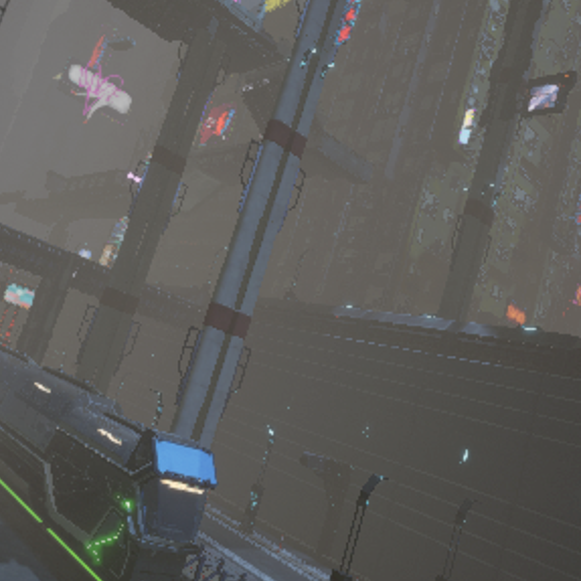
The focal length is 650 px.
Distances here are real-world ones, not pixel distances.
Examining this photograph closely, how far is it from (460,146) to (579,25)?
27084 millimetres

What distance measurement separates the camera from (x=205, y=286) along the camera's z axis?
188 ft

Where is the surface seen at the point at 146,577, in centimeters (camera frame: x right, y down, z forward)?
(-459, 895, 2008)

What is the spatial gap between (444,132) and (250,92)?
1808 cm

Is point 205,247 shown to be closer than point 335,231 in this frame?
No

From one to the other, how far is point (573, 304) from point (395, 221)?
27004 mm

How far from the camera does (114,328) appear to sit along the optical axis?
36.7m

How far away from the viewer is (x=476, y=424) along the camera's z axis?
3304 centimetres

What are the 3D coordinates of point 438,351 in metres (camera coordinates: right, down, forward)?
(7.60, 3.17, 36.33)

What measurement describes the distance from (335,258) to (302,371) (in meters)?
18.0

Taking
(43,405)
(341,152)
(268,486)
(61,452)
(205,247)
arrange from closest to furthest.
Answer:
(61,452), (43,405), (268,486), (341,152), (205,247)

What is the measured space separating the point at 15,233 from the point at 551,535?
34.1 m

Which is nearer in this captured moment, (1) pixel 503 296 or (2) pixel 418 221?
(2) pixel 418 221

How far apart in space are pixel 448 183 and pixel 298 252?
1433 centimetres

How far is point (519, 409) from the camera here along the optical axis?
32.0m

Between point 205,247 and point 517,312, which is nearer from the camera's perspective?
point 517,312

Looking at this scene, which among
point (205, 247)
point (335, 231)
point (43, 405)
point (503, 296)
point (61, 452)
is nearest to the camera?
point (61, 452)

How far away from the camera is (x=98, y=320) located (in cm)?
3584

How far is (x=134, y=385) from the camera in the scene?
55.0m

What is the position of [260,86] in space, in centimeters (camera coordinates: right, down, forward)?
(-243, -1479, 4633)

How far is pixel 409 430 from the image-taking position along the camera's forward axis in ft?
117

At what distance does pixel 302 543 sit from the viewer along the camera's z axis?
3709 cm

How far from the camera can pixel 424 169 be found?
184ft
